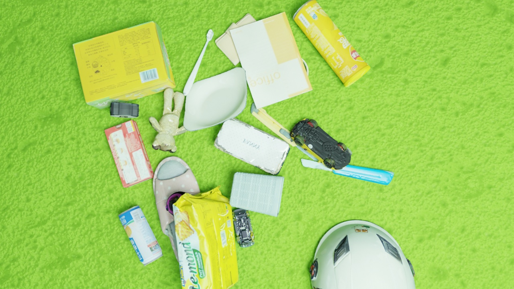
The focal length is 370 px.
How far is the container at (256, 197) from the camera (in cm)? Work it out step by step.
Endpoints: (231, 188), (281, 196)
Actual size ~ 11.7 cm
Apparent size = sqrt((281 - 231)**2 + (196 - 188)**2) = 51 px
Distance = focal length * actual size / apparent size = 370 * 11.7 / 51 = 84.9 cm
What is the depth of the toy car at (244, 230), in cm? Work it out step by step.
Endpoints: (238, 208), (247, 247)
Actual size ~ 9.3 cm
Apparent size = sqrt((247 - 238)**2 + (247 - 208)**2) = 40 px
Distance = focal length * actual size / apparent size = 370 * 9.3 / 40 = 86.0 cm
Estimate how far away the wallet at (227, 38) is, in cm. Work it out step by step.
Endpoints: (223, 52), (255, 20)
Actual size ~ 11.5 cm
Apparent size = sqrt((255 - 223)**2 + (52 - 20)**2) = 45 px
Distance = focal length * actual size / apparent size = 370 * 11.5 / 45 = 94.6 cm
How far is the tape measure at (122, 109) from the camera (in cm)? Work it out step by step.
Endpoints: (109, 109), (138, 110)
Actual size ~ 7.0 cm
Apparent size = sqrt((138 - 109)**2 + (110 - 109)**2) = 29 px
Distance = focal length * actual size / apparent size = 370 * 7.0 / 29 = 89.3 cm
